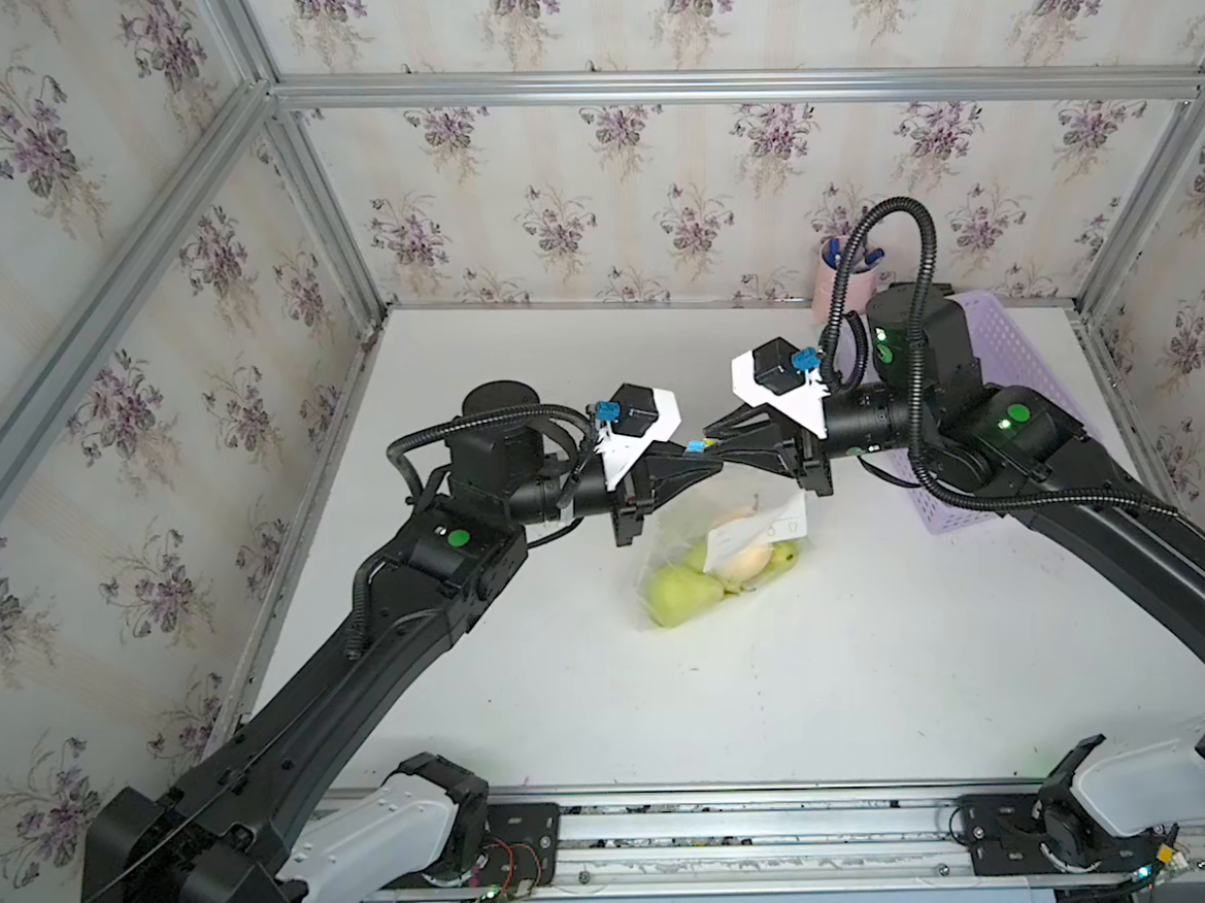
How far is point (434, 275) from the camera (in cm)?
121.6
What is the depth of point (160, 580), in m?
0.79
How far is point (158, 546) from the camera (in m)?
0.80
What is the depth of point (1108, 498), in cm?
48.3
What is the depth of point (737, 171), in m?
1.10
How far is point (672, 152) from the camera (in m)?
1.07
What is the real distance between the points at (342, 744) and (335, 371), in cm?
82.0
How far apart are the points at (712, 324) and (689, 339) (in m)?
0.05
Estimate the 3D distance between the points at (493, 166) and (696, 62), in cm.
33.0
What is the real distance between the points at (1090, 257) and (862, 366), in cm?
80.7
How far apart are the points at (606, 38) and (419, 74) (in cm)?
24.6
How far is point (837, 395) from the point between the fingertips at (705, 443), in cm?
12.8
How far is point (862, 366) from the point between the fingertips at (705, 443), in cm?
14.7
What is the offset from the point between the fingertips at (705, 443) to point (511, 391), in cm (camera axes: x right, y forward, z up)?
-14.7, -6.7, 4.6
